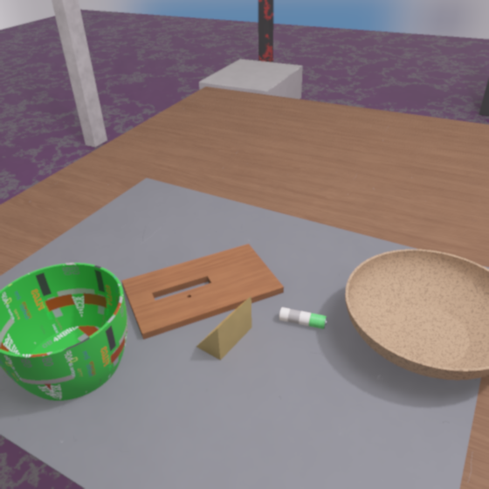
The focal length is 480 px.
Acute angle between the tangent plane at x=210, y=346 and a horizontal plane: 90°
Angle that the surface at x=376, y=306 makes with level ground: 30°
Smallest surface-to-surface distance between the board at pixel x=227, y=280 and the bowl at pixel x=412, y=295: 0.082 metres
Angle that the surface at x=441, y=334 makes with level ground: 0°
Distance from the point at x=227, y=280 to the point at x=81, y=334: 0.176 metres
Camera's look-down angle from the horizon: 36°
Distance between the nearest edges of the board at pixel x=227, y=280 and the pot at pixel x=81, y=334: 0.019 metres
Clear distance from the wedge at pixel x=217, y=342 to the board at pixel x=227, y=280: 0.006 metres
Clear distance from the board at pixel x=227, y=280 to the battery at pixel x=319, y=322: 0.032 metres
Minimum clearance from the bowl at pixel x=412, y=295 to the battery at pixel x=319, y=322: 0.028 metres
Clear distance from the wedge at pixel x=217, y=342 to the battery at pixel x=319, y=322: 0.031 metres
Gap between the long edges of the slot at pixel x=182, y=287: 0.015 metres
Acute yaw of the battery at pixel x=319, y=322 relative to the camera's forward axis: 71°
